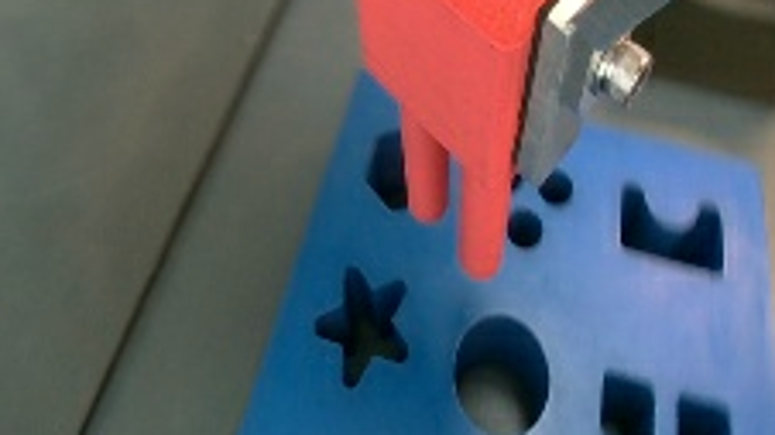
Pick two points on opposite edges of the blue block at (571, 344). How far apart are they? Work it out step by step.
Real span ≈ 23.1 cm
Edge pixels: (272, 344), (773, 344)
Span in pixels = 773 − 272 = 501 px
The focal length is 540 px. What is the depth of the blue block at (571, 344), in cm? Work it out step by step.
Depth = focal length × real span ÷ span in pixels = 540 × 23.1 ÷ 501 = 24.9 cm
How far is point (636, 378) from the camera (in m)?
0.24
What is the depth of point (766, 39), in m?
0.34
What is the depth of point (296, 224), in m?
0.33
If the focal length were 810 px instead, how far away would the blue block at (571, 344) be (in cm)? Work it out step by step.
Depth = focal length × real span ÷ span in pixels = 810 × 23.1 ÷ 501 = 37.3 cm
